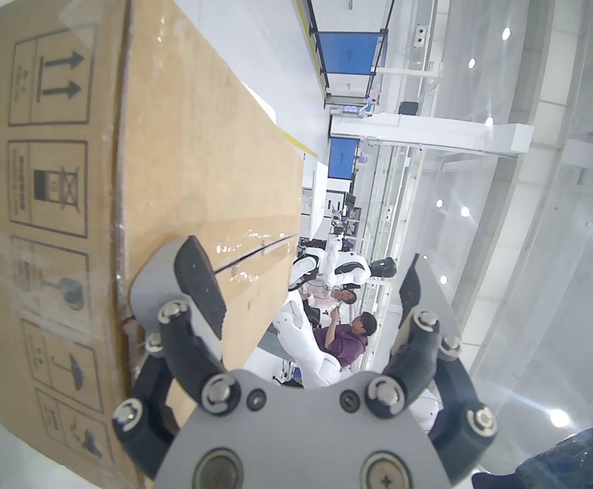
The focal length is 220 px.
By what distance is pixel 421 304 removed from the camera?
8.6 centimetres

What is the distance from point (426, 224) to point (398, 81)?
11.908 ft

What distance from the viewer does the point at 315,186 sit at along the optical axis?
1764mm

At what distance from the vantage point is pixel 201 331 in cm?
7.6

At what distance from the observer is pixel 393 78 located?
5.024 meters

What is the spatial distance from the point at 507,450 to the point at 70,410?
608.6 cm

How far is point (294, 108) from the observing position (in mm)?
3096

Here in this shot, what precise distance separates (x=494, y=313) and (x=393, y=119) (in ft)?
15.416

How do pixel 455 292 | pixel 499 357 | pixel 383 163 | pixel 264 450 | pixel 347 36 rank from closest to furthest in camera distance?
pixel 264 450 → pixel 347 36 → pixel 499 357 → pixel 455 292 → pixel 383 163

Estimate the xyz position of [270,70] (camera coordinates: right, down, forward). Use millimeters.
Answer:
(-319, -1710, 2107)

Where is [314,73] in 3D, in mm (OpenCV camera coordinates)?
(201, -3004, 3795)

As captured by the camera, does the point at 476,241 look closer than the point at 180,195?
No

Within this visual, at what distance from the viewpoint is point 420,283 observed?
3.66 inches

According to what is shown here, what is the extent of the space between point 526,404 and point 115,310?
568.3cm

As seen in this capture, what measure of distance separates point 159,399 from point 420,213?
22.421 feet

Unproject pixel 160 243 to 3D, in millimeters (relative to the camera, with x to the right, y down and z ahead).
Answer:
(-59, 0, 90)

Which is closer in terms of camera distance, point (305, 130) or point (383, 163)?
point (305, 130)

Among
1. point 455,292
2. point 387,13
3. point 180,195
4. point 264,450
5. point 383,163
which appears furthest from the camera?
point 383,163

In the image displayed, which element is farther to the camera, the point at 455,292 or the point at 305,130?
the point at 455,292

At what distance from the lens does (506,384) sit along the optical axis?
147.87 inches

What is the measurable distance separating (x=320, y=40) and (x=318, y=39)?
39 mm

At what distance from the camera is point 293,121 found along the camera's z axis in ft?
10.339

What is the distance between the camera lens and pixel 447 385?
2.66 inches
